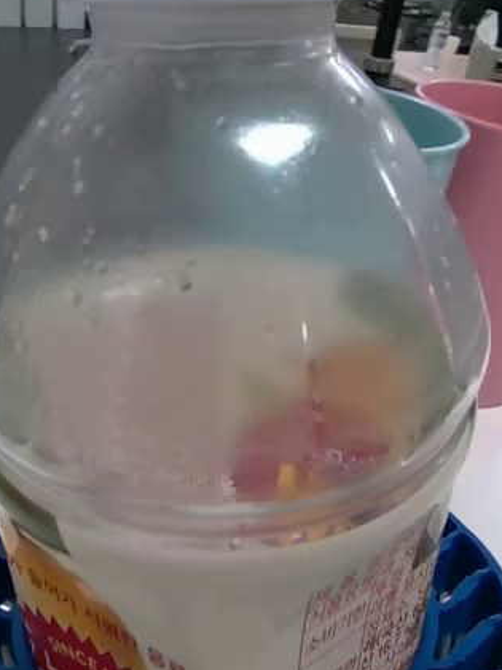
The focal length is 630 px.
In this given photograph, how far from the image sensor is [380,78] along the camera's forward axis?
35.98 inches

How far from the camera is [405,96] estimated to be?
42.9cm

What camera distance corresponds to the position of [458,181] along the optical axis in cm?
42.0

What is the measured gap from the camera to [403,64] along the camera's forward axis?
239.7 cm

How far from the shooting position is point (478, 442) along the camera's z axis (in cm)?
47.6

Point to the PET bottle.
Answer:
(222, 423)

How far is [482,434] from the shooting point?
1.587ft
